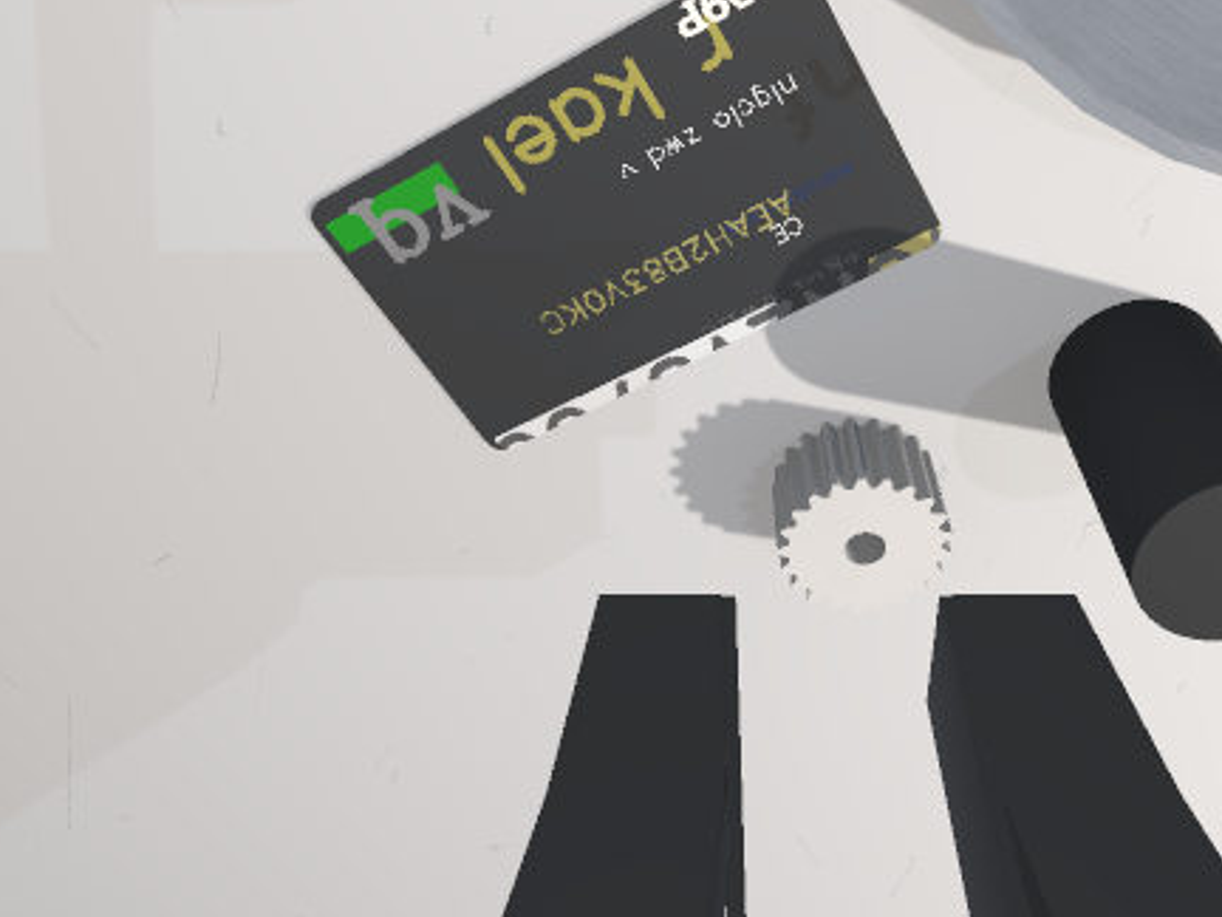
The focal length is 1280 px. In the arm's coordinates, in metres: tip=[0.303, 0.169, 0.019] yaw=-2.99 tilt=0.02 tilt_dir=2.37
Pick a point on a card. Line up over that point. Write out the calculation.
Card: pixel (637, 205)
Where the gripper would land: (762, 121)
Offset right in the image ≈ -0.019 m
Offset up in the image ≈ -0.013 m
Image right, in the arm's axes = (cos(yaw), sin(yaw)) = (cos(-2.99), sin(-2.99)) = (-0.989, -0.151)
Image up, in the arm's axes = (-sin(yaw), cos(yaw)) = (0.151, -0.989)
Move = offset right × image right + offset up × image up = -0.019 × (-0.989, -0.151) + (-0.013) × (0.151, -0.989) = (0.017, 0.016) m
Goal = tip + move = (0.303, 0.169) + (0.017, 0.016) = (0.320, 0.185) m
Length of the move = √(0.017² + 0.016²) = 0.023 m
Already lined up (within 0.02 m)? 0.023 ≥ 0.02, so no
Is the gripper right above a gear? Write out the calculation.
Gear: pixel (852, 499)
Where the gripper would land: (762, 121)
Offset right in the image ≈ 0.015 m
Offset up in the image ≈ -0.059 m
Image right, in the arm's axes = (cos(yaw), sin(yaw)) = (cos(-2.99), sin(-2.99)) = (-0.989, -0.151)
Image up, in the arm's axes = (-sin(yaw), cos(yaw)) = (0.151, -0.989)
Move = offset right × image right + offset up × image up = 0.015 × (-0.989, -0.151) + (-0.059) × (0.151, -0.989) = (-0.024, 0.056) m
Goal = tip + move = (0.303, 0.169) + (-0.024, 0.056) = (0.279, 0.225) m
Length of the move = √((-0.024)² + 0.056²) = 0.061 m
Lined up (within 0.02 m)? 0.061 ≥ 0.02, so no
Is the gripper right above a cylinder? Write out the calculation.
Cylinder: pixel (1192, 474)
Where the gripper would land: (762, 121)
Offset right in the image ≈ 0.057 m
Offset up in the image ≈ -0.033 m
Image right, in the arm's axes = (cos(yaw), sin(yaw)) = (cos(-2.99), sin(-2.99)) = (-0.989, -0.151)
Image up, in the arm's axes = (-sin(yaw), cos(yaw)) = (0.151, -0.989)
Move = offset right × image right + offset up × image up = 0.057 × (-0.989, -0.151) + (-0.033) × (0.151, -0.989) = (-0.061, 0.024) m
Goal = tip + move = (0.303, 0.169) + (-0.061, 0.024) = (0.242, 0.193) m
Length of the move = √((-0.061)² + 0.024²) = 0.066 m
Lined up (within 0.02 m)? 0.066 ≥ 0.02, so no
